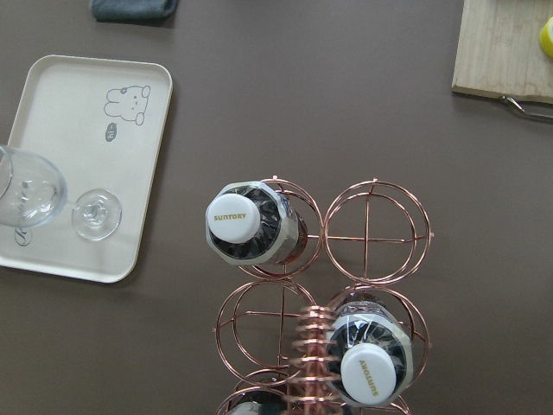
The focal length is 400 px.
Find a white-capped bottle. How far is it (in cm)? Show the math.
Location: (246, 212)
Endpoints: (255, 181), (257, 263)
Span in pixels = √((257 − 255)² + (263 − 181)²) = 82 px
Actual span ≈ 6.2 cm
Depth = focal length × actual span / span in pixels = 400 × 6.2 / 82 = 30.2 cm
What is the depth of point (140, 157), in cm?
55.5
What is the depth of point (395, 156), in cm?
51.8
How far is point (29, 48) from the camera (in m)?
0.608
